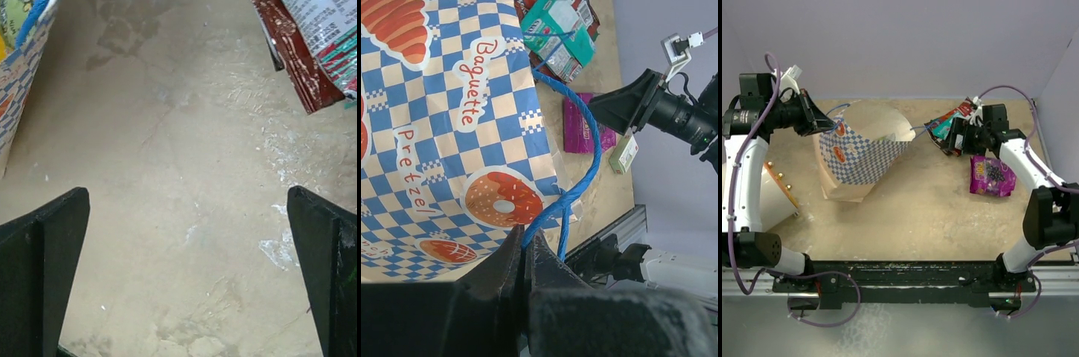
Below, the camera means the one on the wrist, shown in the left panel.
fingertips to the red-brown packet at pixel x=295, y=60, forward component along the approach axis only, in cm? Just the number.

9.3

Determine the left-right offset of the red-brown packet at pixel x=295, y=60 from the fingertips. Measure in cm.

6.6 to the right

